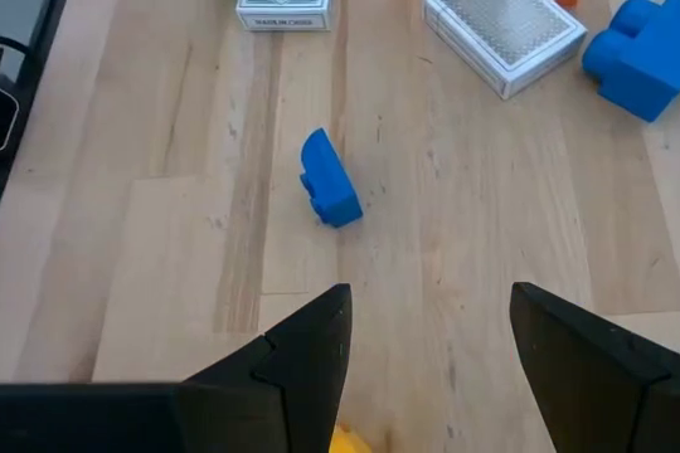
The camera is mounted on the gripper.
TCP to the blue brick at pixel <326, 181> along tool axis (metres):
0.119
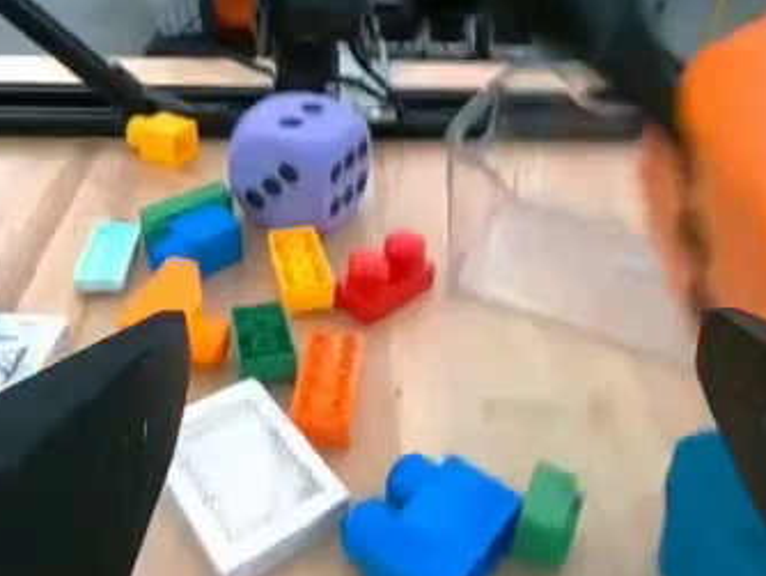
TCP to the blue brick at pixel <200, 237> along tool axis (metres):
0.350
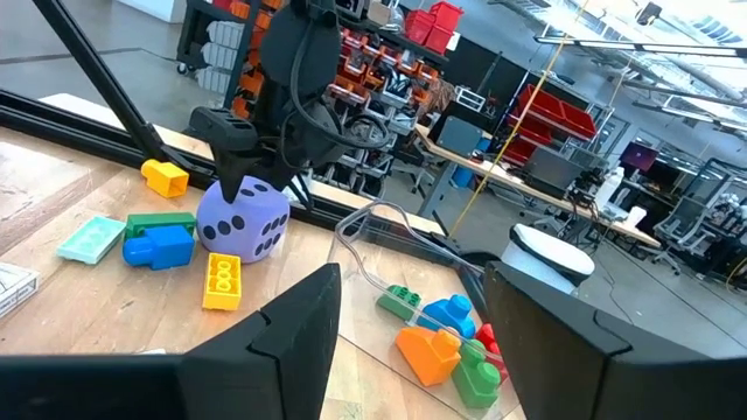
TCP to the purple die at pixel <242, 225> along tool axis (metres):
0.286
